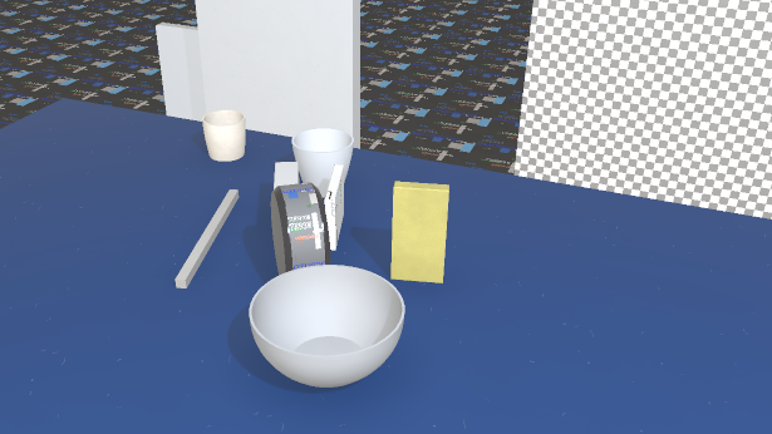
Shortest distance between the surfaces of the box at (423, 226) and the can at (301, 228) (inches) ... 2.2
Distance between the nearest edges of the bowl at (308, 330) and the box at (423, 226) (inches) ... 2.5
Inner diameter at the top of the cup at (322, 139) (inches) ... 2.2
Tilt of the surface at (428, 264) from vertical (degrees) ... 0
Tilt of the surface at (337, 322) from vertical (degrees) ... 45
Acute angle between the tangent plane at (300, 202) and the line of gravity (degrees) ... 70
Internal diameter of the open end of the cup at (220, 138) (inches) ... 1.6
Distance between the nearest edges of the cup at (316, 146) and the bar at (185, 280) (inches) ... 2.5
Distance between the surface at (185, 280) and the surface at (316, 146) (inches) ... 8.9
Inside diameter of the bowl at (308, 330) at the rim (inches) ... 4.0
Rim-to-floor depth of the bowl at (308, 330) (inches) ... 1.8
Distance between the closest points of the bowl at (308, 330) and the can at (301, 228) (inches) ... 0.5
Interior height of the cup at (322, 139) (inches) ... 2.0
